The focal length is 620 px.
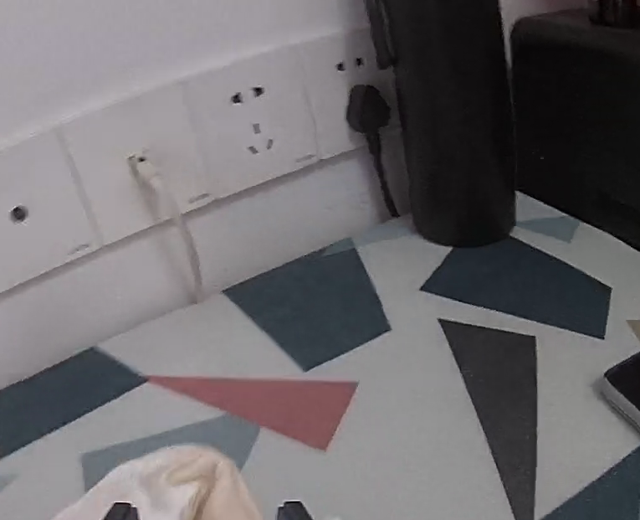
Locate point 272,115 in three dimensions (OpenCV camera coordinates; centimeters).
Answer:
(-3.2, -10.4, 44.3)

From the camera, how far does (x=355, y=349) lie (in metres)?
0.374

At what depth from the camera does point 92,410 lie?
1.183 ft

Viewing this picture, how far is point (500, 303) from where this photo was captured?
0.393 m

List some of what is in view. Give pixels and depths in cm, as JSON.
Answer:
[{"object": "black flask", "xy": [446, 77], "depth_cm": 40.2}, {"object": "wall sockets", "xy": [151, 177], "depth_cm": 39.8}]

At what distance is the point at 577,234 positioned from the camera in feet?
1.490

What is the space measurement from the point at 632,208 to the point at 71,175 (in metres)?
0.401

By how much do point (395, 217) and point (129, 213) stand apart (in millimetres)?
217

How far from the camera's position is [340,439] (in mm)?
312

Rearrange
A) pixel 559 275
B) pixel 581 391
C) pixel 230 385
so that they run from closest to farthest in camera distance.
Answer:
pixel 581 391 < pixel 230 385 < pixel 559 275

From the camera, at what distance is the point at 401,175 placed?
0.501m

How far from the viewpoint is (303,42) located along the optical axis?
43.7 cm

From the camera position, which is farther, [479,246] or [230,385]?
[479,246]

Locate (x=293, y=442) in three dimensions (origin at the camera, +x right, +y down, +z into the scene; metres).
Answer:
(-0.013, 0.094, 0.315)

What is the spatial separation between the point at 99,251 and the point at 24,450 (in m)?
0.146

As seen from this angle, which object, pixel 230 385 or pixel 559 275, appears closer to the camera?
pixel 230 385

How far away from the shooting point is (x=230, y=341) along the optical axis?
400mm

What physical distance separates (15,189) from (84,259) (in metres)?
0.070
